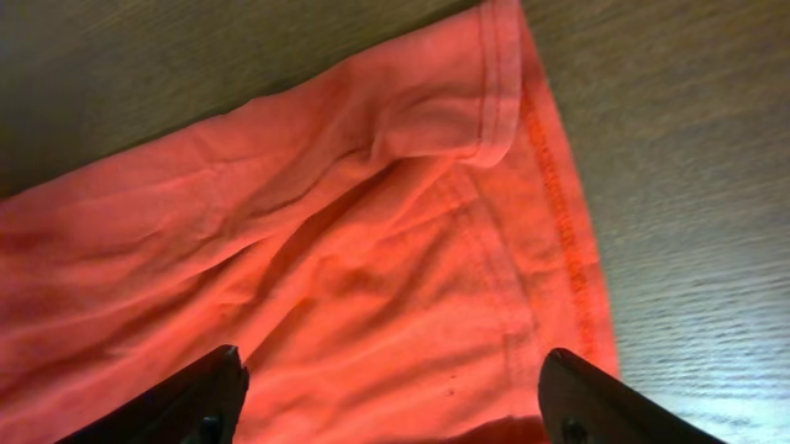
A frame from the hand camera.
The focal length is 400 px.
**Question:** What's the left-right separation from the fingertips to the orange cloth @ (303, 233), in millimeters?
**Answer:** 45 millimeters left.

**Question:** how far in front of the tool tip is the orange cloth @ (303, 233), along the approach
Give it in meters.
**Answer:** 0.110 meters or so.

